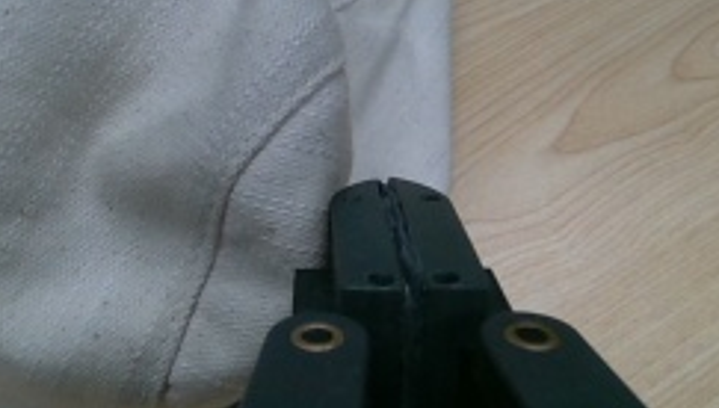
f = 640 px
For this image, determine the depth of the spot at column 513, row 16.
Around 8.8in.
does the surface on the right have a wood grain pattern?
yes, it has a light wood grain pattern.
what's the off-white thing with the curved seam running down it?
it's a piece of thick woven fabric, though it's not clear what item it belongs to.
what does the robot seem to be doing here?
maybe handling a cloth item on a table
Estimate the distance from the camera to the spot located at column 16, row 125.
Around 3.3in.
